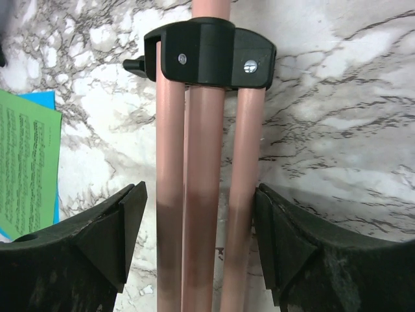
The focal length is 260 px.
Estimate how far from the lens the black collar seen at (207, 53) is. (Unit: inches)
Around 4.2 in.
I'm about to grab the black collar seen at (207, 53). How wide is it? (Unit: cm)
2.8 cm
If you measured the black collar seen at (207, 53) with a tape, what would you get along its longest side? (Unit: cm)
6.0 cm, roughly.
